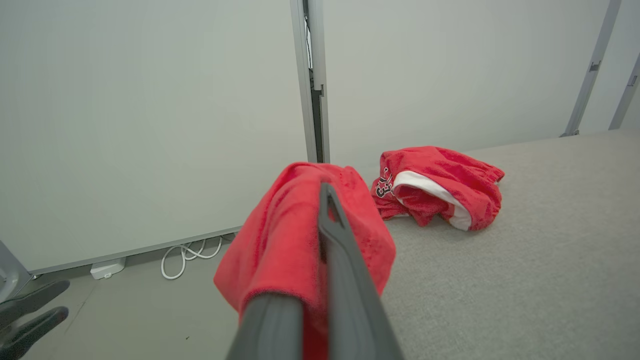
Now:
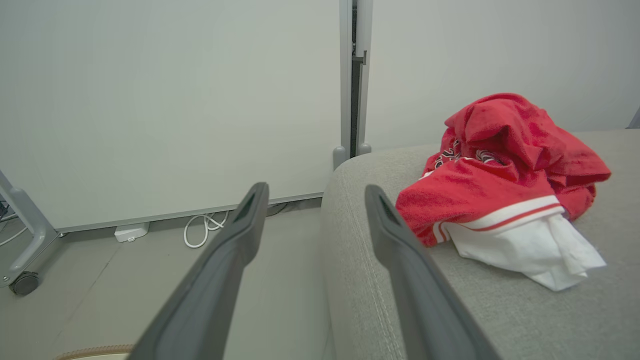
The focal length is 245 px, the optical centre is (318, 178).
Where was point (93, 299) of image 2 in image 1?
[72, 339]
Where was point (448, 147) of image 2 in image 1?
[383, 174]
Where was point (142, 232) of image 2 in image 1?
[118, 267]
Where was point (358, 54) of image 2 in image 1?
[316, 88]
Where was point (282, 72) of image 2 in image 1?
[248, 108]
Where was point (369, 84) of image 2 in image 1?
[329, 113]
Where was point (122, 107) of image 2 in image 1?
[95, 148]
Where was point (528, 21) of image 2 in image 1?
[462, 50]
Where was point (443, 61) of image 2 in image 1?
[392, 89]
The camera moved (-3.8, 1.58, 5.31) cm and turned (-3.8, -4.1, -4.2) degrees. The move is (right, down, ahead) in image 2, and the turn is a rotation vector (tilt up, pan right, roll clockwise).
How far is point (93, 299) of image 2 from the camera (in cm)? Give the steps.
In image 1: (72, 339)
Lens distortion: too large to triangulate
Depth by eye ≈ 60.7 cm
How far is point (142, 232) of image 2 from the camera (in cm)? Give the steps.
In image 1: (118, 267)
Lens distortion: too large to triangulate
Depth by eye ≈ 79.8 cm
